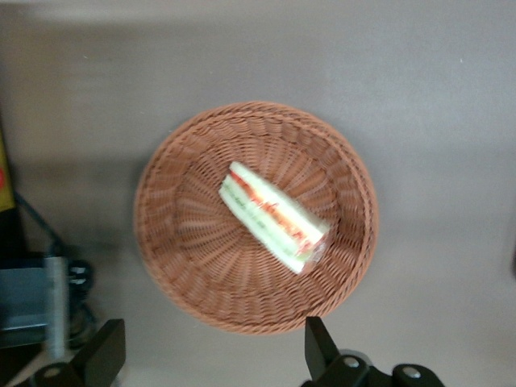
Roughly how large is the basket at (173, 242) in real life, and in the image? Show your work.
Real span ≈ 28.6 cm
Edges: (140, 247), (373, 189)
Span in pixels = √((373 − 140)² + (247 − 189)²) = 240 px
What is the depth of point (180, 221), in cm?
41.9
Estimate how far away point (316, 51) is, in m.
0.379
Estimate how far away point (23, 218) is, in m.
0.442
